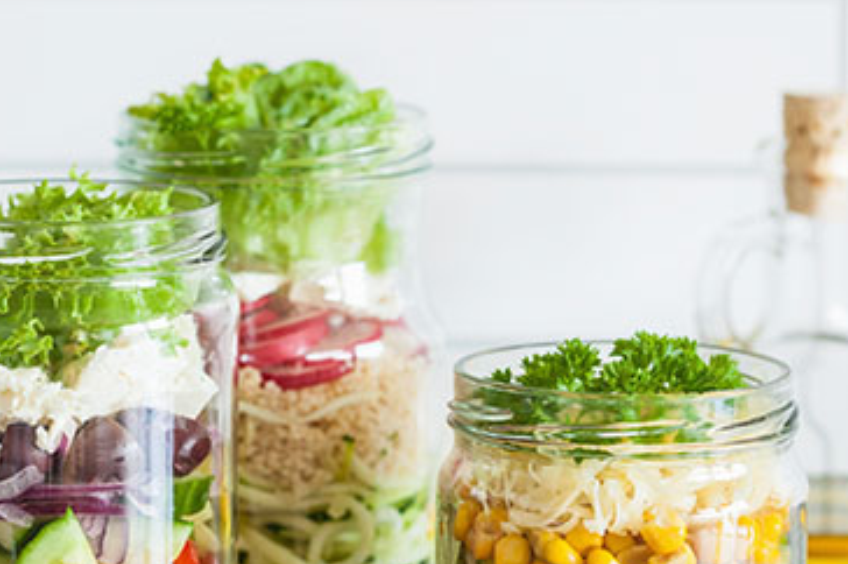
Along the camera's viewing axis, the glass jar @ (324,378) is 71 cm out.
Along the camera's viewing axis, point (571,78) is 89 cm out.
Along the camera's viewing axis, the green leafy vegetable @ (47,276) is 63 cm out.
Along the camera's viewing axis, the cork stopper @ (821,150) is 78 cm out.
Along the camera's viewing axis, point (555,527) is 64 cm out.
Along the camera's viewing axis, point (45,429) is 63 cm out.
